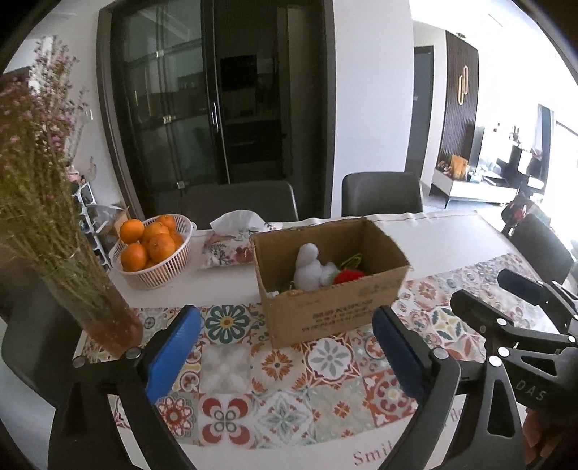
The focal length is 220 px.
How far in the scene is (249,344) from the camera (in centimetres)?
38.0

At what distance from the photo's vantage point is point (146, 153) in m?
1.287

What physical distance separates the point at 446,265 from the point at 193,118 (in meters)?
1.560

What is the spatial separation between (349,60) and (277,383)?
157.2 centimetres

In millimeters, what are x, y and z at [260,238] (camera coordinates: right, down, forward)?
(-47, -13, 395)

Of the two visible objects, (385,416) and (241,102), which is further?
(241,102)

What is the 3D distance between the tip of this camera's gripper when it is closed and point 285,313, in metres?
0.182

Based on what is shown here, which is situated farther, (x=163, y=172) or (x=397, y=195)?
(x=163, y=172)

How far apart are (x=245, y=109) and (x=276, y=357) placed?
1635 millimetres

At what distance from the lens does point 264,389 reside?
1.021 ft

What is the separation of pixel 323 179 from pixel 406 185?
2.799 ft

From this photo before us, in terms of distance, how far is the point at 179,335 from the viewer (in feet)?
0.296

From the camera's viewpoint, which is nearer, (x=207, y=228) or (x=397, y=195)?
(x=207, y=228)

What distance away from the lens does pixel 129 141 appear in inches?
46.29

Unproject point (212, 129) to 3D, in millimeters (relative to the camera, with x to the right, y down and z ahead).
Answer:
(-489, -763, 1263)

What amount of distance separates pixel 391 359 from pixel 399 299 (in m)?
0.411

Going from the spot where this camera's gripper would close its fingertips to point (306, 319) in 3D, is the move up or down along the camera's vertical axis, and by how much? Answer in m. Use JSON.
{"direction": "down", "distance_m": 0.076}

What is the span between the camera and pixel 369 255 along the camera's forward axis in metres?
0.437

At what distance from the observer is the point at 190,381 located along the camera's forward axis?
1.035ft

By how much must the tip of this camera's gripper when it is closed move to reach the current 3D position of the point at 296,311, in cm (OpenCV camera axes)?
(1.4, 5.7, 17.3)

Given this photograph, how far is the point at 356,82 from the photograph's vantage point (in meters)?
1.068

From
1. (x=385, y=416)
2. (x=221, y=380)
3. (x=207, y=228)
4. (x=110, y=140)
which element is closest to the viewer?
(x=385, y=416)

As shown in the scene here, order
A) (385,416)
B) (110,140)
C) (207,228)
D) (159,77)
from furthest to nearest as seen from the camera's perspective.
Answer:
(110,140) → (159,77) → (207,228) → (385,416)

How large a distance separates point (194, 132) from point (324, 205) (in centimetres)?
108.1

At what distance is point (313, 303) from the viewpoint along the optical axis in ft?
0.990

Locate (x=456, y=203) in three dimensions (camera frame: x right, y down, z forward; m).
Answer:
(2.164, -0.548, 2.192)

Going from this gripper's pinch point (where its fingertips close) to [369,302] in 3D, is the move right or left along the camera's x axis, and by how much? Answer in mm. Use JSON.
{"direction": "right", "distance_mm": 138}
